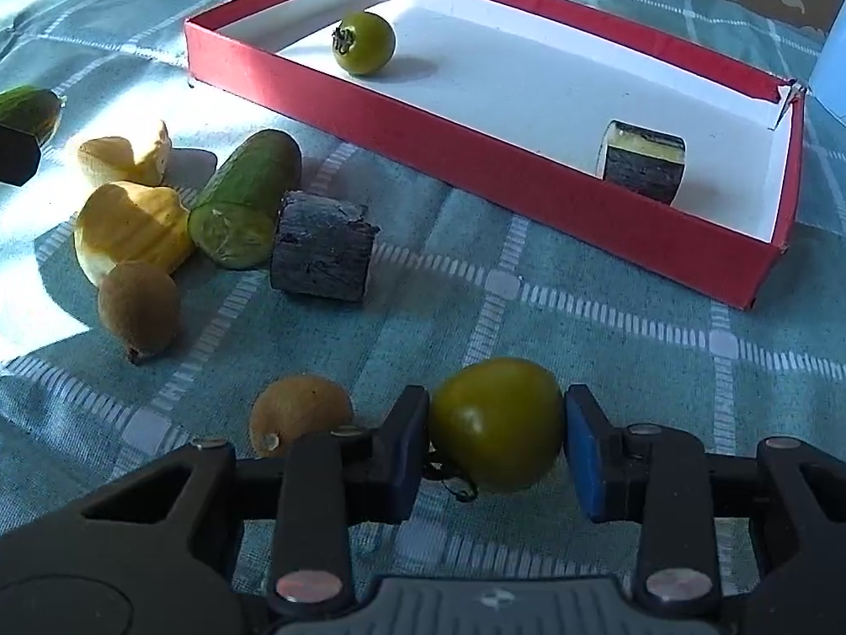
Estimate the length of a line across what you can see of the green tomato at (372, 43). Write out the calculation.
Real span ≈ 3.4 cm
Opposite edges: (332, 43), (395, 43)
Apparent span = 395 - 332 = 63 px
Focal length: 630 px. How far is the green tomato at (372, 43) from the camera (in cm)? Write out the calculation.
Depth = focal length × real span / apparent span = 630 × 3.4 / 63 = 34.0 cm
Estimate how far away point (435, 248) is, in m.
0.250
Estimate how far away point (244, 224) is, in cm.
20.8
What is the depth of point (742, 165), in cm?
33.6
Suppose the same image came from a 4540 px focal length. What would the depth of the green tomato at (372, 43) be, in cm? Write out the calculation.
Depth = focal length × real span / apparent span = 4540 × 3.4 / 63 = 245.0 cm
